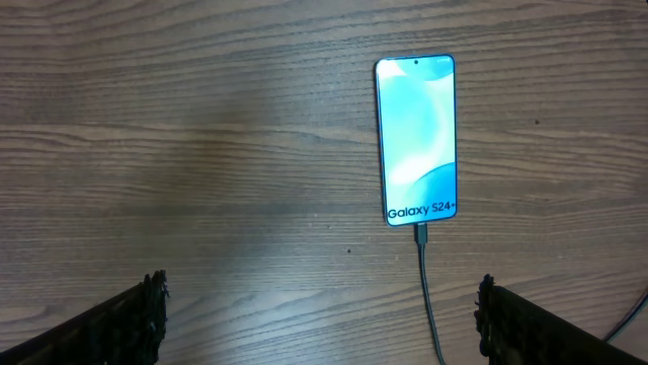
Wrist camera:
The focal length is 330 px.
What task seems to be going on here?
A phone seems to be getting plugged into or unplugged from a cable.

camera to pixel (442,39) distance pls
approx. 12 inches

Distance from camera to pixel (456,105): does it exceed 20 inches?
no

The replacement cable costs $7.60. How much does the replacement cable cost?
The replacement cable costs $7.60.

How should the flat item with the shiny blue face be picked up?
Gently, by its long edges

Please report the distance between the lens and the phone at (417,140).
approx. 12 inches

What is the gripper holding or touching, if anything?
Nothing, its jaws are empty

